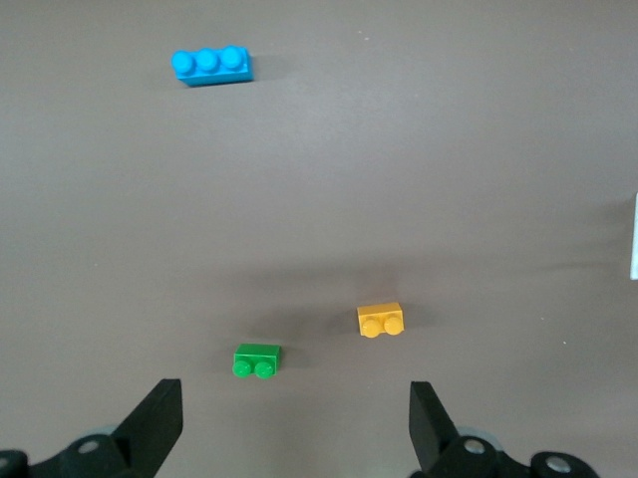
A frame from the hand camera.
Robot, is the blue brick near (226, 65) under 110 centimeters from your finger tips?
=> Yes
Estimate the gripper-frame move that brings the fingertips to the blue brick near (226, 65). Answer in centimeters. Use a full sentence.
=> Using the gripper's own axes, the move from the fingertips to the blue brick near (226, 65) is 11.1 centimeters left, 25.9 centimeters up and 34.7 centimeters forward.
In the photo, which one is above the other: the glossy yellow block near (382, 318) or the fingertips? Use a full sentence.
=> In the photo, the glossy yellow block near (382, 318) is above the fingertips.
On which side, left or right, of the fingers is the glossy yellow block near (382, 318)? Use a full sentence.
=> To reach the glossy yellow block near (382, 318), the hand has to go right.
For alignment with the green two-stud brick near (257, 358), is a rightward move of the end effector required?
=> No
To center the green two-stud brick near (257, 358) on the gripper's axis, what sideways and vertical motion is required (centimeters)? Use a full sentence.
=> To line the gripper up with the green two-stud brick near (257, 358) in its own frame, it should move 8.4 centimeters left and 14.0 centimeters down.
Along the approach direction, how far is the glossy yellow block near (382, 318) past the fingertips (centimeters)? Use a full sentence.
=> The approach depth from the fingertips to the glossy yellow block near (382, 318) is about 37.7 centimeters.
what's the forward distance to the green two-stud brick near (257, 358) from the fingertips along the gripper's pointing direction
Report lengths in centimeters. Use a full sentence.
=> The green two-stud brick near (257, 358) lies ahead of the gripper tips, along the gripper axis, by 38.5 centimeters.
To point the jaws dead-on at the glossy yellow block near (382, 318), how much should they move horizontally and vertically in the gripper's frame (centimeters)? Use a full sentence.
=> In the gripper's frame, pointing the fingers straight at the glossy yellow block near (382, 318) calls for a shift of 9.5 centimeters right and 7.7 centimeters down.
